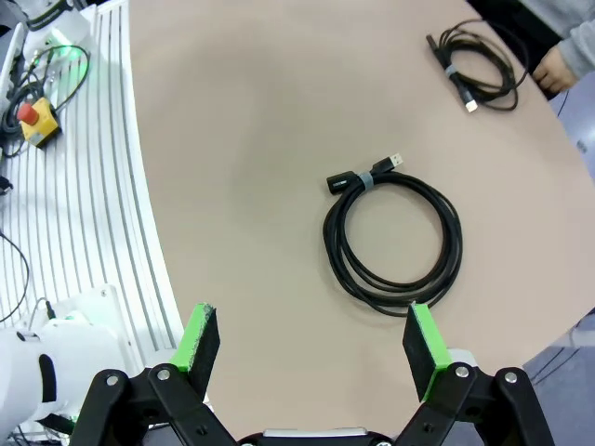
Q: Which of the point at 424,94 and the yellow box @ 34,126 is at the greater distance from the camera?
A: yellow box @ 34,126
